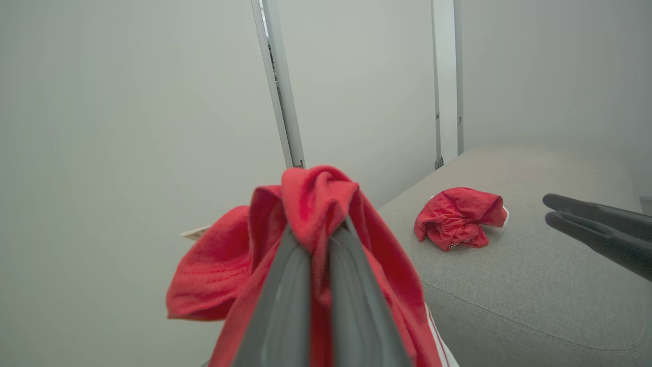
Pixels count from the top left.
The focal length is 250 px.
Please verify whether the lens is less than 400 mm from the surface at x=596, y=30.
No
Report the depth value at the surface at x=368, y=110.
1019 mm
Looking from the camera, how much further away is the surface at x=191, y=225 than the fabric seen at x=315, y=199?
515 mm
How far away from the viewer does the surface at x=120, y=335 sit?
515 mm
